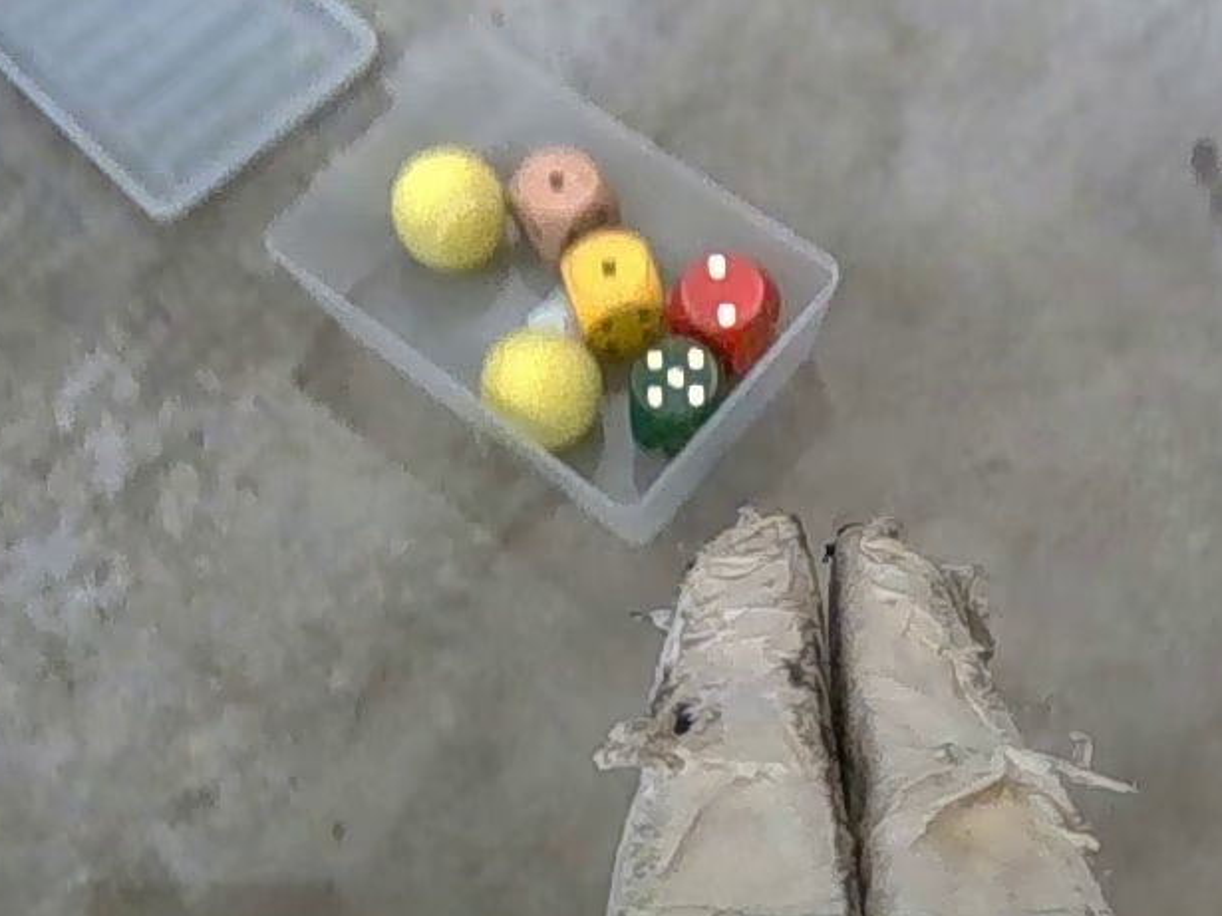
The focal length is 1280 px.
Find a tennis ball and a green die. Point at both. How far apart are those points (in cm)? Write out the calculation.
Tennis ball: at (452, 209), depth ≈ 69.8 cm
Green die: at (680, 382), depth ≈ 66.3 cm
Gap across the image ≈ 16.2 cm
Depth gap = 69.8 − 66.3 = 3.5 cm
Total distance = √(gap across the image² + depth gap²) = √(16.2² + 3.5²) = 16.6 cm
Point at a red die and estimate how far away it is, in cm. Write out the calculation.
Location: (726, 303)
Opposite edges: (684, 272), (769, 340)
Size in the image = √((769 − 684)² + (340 − 272)²) = 109 px
True size ≈ 5.8 cm
Depth = focal length × true size ÷ size in the image = 1280 × 5.8 ÷ 109 = 68.1 cm
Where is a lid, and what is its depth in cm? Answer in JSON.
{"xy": [159, 24], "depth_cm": 81.2}
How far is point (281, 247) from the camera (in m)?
0.70
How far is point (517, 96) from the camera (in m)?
0.73
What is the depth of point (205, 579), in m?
0.70
